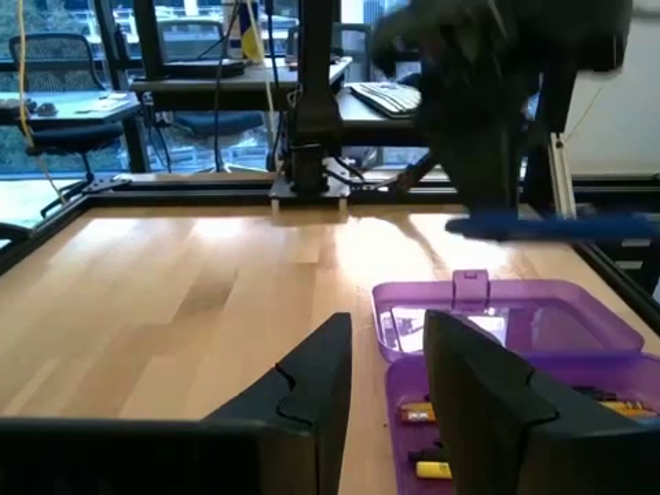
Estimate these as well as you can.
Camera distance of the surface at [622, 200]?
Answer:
about 27.6 in
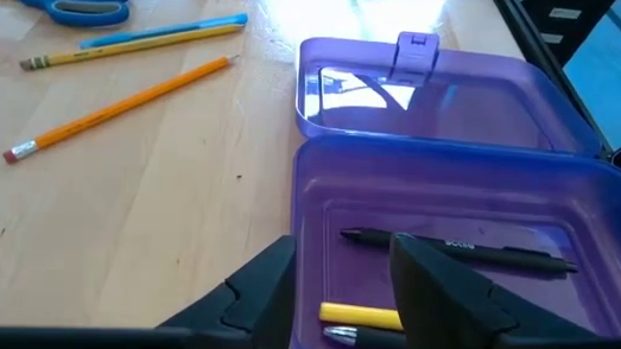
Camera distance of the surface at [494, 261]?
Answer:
about 9.7 in
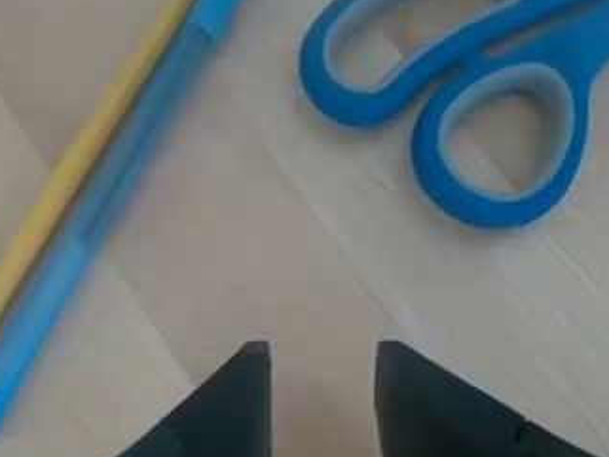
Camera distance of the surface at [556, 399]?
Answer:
about 5.4 in
